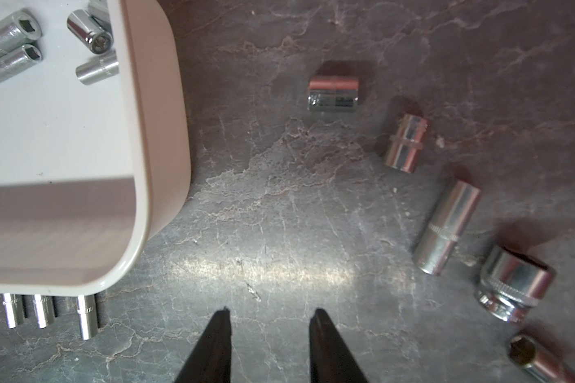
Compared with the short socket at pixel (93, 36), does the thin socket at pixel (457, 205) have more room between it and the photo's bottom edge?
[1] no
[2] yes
1
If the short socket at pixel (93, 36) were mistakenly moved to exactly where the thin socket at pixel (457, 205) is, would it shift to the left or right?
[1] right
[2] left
1
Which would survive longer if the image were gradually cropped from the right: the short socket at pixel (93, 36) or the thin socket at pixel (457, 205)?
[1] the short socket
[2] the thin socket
1
